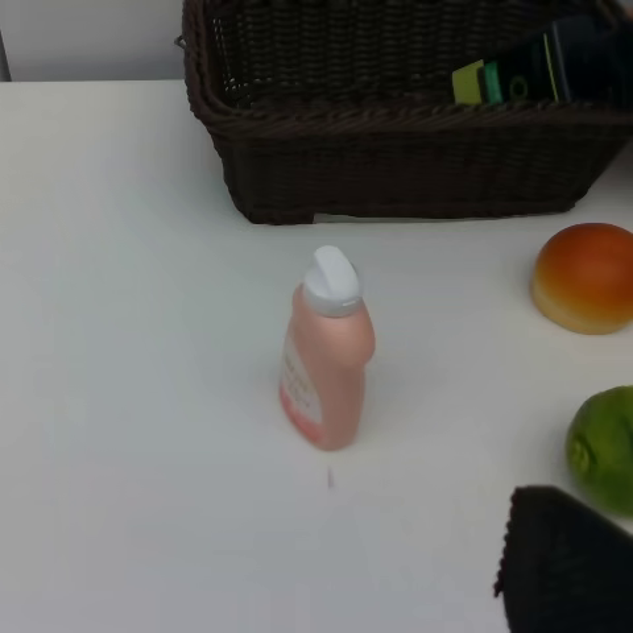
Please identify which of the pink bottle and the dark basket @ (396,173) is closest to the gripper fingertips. pink bottle
